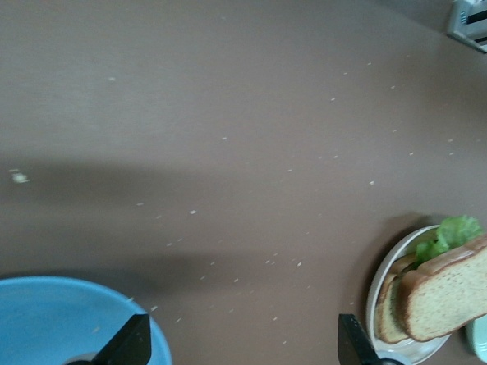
Laterally, the slice at pixel (449, 291) lies away from the gripper tips by 23 cm right.
Depth-wise, along the approach, the blue plate at pixel (57, 320) lies in front of the fingers by 7 cm.
The lateral offset of the blue plate at pixel (57, 320) from the gripper fingertips is 14 cm left.
